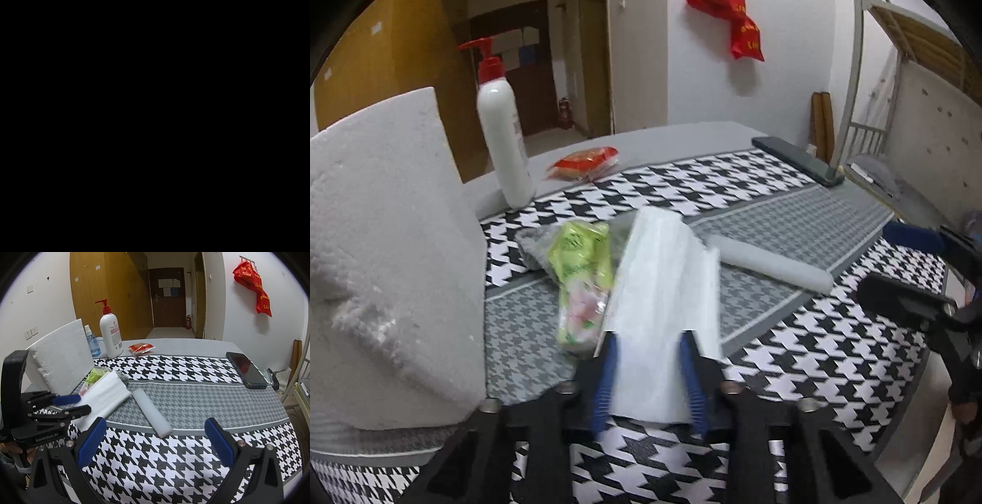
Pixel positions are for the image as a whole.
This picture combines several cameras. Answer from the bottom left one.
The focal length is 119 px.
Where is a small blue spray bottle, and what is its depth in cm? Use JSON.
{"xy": [92, 343], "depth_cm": 37.9}
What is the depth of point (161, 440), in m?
0.156
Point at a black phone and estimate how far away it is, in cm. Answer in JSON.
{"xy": [247, 370], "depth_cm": 24.3}
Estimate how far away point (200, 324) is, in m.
2.322
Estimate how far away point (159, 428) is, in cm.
16.1
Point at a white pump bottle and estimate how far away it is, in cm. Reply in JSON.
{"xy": [111, 335], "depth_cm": 32.5}
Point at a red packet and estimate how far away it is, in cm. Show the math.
Pixel: (140, 348)
Edges: (129, 350), (153, 346)
Size in the image = sqrt((153 - 129)^2 + (350 - 346)^2) = 24 px
Real size: about 7.7 cm
Distance = focal length * real size / size in the image = 119 * 7.7 / 24 = 38.2 cm
